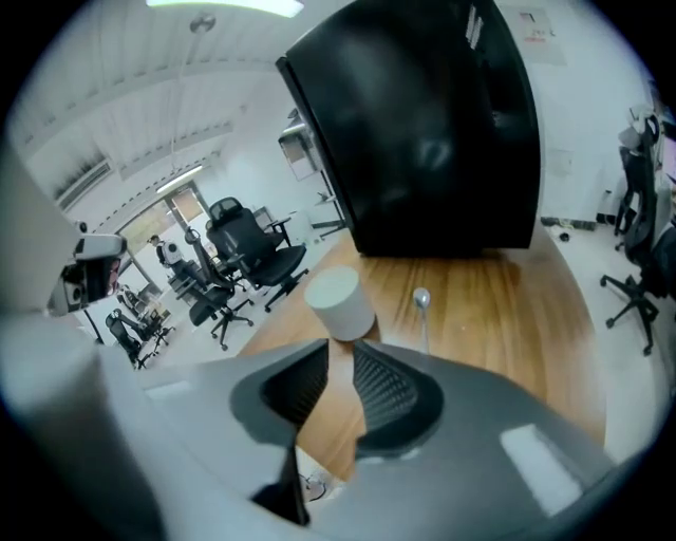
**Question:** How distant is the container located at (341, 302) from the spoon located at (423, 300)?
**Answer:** roughly 13.7cm

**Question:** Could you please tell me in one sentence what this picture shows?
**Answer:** A gripper reaches over a wooden table holding a white cylindrical object, a spoon and a large black box-like appliance, with an office in the background.

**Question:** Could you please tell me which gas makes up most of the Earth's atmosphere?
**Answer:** Nitrogen makes up most of the Earth's atmosphere.

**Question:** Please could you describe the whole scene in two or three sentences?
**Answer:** This is a fisheye view from a gripper with dark, textured fingers above a wooden table. On the table are a white cylindrical object, a spoon and a big, glossy black box-like appliance. Behind it is a bright room with white walls, ceiling lights and several black office chairs.

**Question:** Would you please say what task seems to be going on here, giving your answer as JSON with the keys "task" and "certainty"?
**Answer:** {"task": "using the gripper to handle items on a table, possibly the white cylinder or the spoon", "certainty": "low"}

